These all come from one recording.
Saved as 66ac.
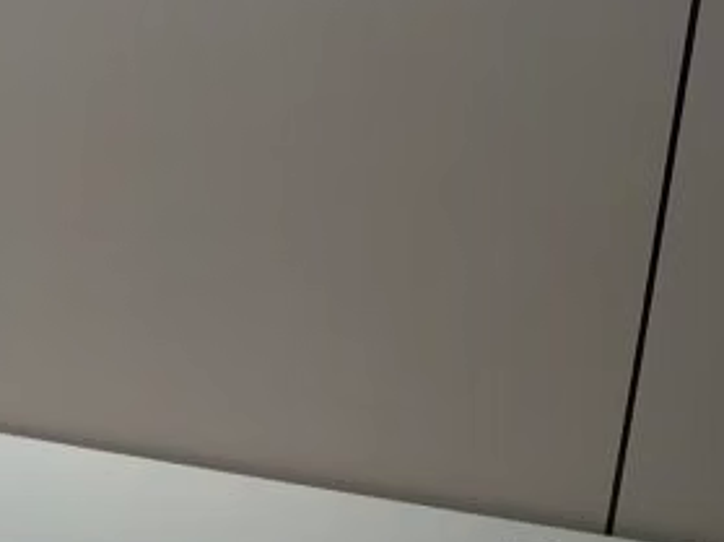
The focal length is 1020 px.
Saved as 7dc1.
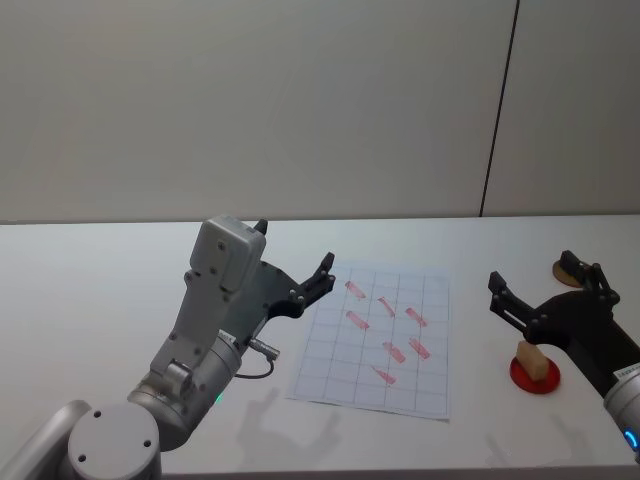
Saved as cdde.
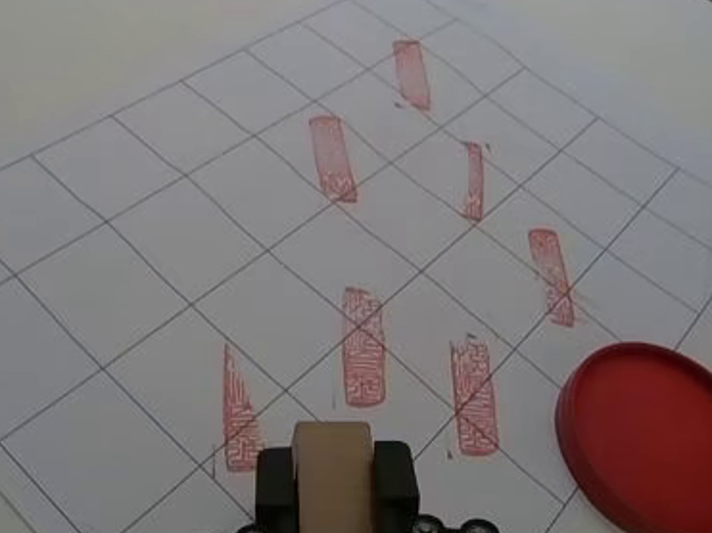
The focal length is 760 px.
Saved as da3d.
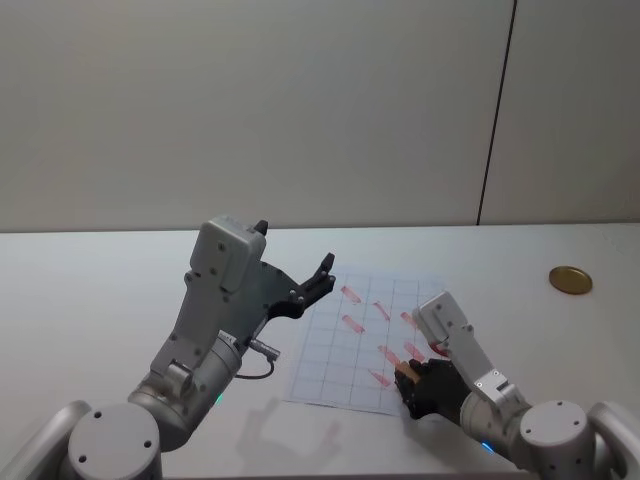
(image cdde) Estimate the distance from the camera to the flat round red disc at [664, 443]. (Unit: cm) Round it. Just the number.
23
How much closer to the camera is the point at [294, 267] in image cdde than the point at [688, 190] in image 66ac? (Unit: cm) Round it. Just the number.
36
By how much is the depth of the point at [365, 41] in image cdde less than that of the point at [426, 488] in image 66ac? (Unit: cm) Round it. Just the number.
38
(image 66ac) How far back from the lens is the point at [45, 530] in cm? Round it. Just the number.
61
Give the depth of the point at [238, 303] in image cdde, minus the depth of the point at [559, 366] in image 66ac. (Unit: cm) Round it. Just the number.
-41
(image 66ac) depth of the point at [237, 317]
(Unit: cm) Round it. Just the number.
67
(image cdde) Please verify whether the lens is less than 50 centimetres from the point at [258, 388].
yes
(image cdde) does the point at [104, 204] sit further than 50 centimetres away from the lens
no
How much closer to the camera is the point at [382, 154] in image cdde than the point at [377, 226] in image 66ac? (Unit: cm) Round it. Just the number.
37
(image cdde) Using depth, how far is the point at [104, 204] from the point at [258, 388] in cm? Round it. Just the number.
8
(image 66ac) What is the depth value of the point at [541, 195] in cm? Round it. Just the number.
62
